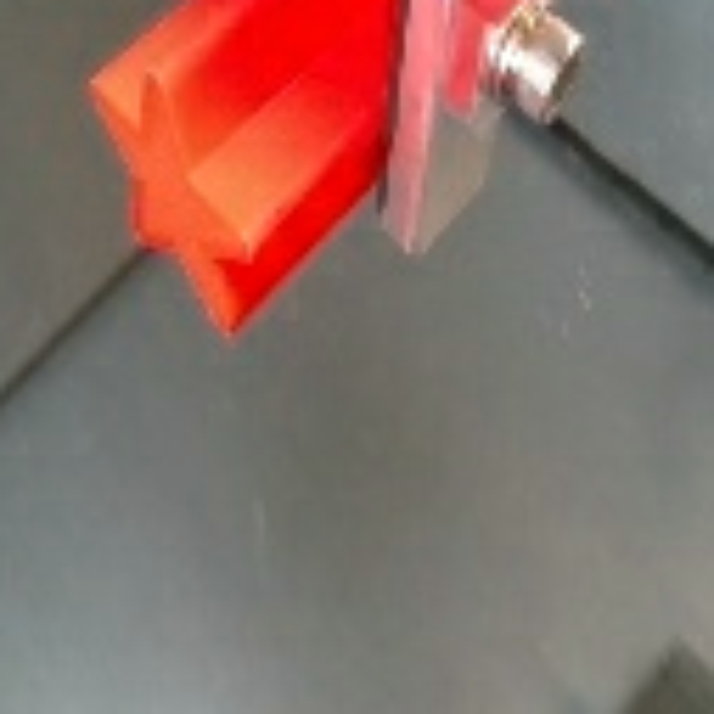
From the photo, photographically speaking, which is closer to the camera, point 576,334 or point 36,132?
point 36,132

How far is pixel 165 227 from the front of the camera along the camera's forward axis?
0.125m

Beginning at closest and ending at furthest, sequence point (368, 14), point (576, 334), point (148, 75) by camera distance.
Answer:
point (148, 75) → point (368, 14) → point (576, 334)

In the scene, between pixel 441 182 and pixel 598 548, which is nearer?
pixel 441 182

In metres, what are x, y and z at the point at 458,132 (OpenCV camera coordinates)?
(0.014, -0.024, 0.124)

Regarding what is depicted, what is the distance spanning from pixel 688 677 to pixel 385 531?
0.098 meters

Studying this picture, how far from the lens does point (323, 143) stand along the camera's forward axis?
12.4 centimetres

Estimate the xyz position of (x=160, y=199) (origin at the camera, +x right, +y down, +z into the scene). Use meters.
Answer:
(-0.028, -0.017, 0.123)

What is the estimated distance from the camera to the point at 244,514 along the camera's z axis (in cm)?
30.5

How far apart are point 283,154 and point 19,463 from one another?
218 mm

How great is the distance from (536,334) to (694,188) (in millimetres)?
75

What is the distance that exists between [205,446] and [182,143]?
0.667 feet

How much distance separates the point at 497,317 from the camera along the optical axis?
338 mm

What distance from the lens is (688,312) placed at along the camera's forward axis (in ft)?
1.133

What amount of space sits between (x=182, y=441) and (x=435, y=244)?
114mm

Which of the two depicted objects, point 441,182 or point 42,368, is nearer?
point 441,182

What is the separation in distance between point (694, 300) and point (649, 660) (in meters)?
0.108

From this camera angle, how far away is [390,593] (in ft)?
0.981

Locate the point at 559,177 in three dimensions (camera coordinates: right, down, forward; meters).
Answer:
(0.082, -0.055, 0.363)

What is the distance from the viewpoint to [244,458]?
0.312m

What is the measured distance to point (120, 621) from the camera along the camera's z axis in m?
0.289

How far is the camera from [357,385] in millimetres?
324

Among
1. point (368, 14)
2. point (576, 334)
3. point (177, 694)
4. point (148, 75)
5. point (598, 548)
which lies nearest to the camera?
point (148, 75)
